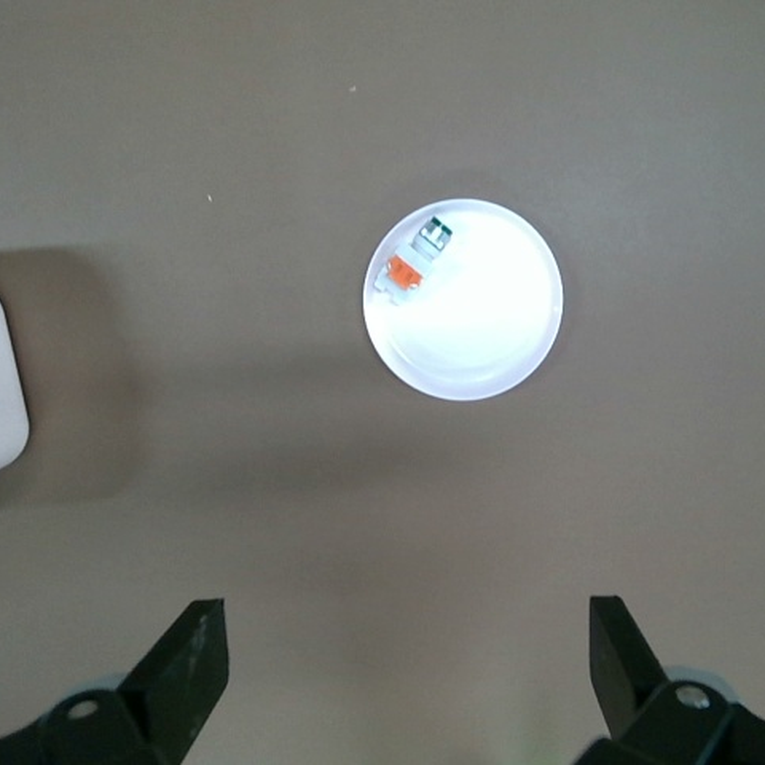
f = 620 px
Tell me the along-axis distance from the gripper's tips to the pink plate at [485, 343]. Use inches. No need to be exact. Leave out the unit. 17
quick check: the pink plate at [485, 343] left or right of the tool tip right
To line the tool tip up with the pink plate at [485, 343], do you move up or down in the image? up
